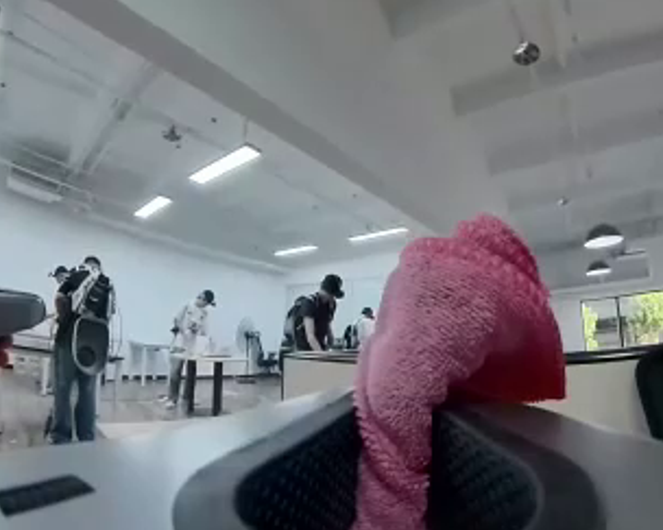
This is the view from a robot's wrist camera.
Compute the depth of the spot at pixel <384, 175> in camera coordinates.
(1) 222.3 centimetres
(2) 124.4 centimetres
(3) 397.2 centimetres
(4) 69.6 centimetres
1
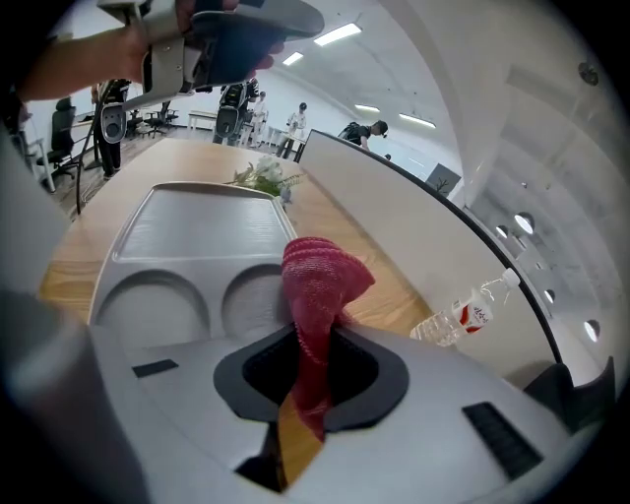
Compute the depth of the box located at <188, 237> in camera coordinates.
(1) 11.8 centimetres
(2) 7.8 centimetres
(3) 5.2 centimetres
1
